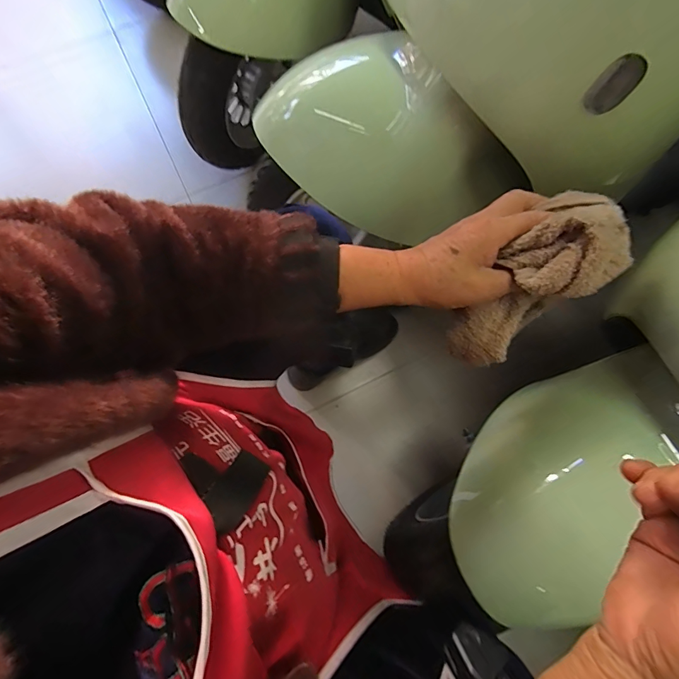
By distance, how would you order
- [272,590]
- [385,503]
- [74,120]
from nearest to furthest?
[272,590], [385,503], [74,120]

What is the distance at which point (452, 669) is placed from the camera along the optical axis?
24.4 cm

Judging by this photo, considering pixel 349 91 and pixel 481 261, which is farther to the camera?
pixel 349 91

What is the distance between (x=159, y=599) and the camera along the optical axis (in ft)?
0.636

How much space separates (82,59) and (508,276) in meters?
1.341

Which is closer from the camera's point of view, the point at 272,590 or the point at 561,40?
the point at 272,590

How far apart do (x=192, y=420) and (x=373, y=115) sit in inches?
17.62

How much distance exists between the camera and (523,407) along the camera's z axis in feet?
1.542

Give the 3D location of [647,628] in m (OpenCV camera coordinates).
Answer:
(0.148, 0.139, 0.197)

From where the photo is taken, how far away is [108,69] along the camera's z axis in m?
1.134

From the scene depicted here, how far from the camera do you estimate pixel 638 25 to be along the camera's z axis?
0.387 metres

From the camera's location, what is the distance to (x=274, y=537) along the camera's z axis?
0.335m

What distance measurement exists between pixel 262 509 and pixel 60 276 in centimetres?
22.9

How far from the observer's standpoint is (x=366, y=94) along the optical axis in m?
0.531

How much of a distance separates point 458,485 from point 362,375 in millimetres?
429

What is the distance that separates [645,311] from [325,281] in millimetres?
288

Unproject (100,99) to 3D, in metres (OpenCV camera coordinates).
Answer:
(-0.688, -0.691, 1.180)

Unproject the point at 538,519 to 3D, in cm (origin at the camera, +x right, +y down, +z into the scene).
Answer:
(19.1, 17.3, 39.4)

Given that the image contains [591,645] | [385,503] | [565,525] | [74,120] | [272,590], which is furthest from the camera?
[74,120]

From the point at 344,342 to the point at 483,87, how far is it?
343mm

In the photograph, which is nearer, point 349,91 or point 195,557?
point 195,557

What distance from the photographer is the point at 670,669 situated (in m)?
0.184

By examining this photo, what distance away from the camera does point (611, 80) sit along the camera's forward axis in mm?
325
